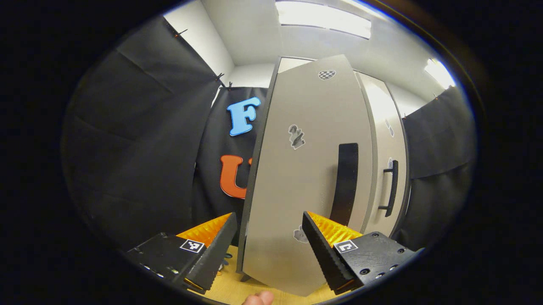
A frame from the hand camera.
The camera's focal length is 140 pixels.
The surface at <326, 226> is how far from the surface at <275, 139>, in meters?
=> Approximately 0.256 m
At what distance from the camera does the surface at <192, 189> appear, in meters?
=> Approximately 0.772 m
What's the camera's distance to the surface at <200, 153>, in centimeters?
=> Approximately 82.7 cm
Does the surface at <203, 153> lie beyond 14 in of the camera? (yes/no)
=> Yes
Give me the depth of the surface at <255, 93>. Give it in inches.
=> Approximately 38.6 in
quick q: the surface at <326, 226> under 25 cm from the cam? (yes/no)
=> Yes
